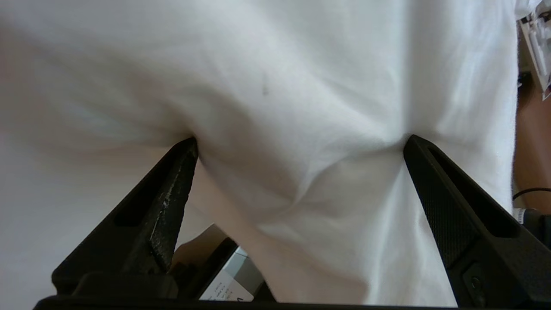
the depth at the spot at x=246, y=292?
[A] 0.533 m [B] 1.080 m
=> A
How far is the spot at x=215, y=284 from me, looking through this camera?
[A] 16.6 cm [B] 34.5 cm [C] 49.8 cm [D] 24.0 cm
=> C
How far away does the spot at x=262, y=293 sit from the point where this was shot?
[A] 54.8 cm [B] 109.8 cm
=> A
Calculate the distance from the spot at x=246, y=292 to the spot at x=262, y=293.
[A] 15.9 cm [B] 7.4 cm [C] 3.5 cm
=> C
